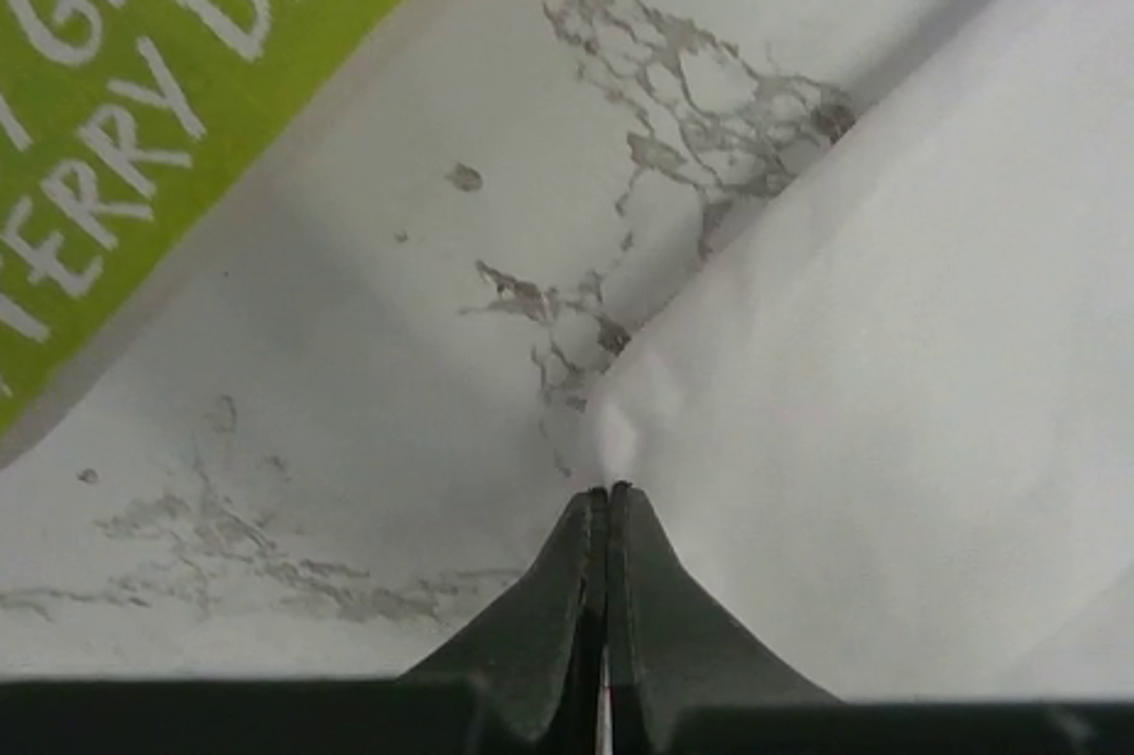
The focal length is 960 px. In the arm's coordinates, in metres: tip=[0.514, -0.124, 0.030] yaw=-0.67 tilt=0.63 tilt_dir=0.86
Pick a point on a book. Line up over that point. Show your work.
Book: at (116, 72)
Where the gripper would land: (607, 481)
Offset right in the image ≈ -0.048 m
Offset up in the image ≈ 0.063 m
Image right, in the arm's axes = (cos(yaw), sin(yaw)) = (cos(-0.67), sin(-0.67)) = (0.784, -0.621)
Image up, in the arm's axes = (-sin(yaw), cos(yaw)) = (0.621, 0.784)
Move = offset right × image right + offset up × image up = -0.048 × (0.784, -0.621) + 0.063 × (0.621, 0.784) = (0.001, 0.079) m
Goal = tip + move = (0.514, -0.124) + (0.001, 0.079) = (0.515, -0.045) m
Distance to move = √(0.001² + 0.079²) = 0.079 m
Lined up already (within 0.02 m)? 0.079 ≥ 0.02, so no
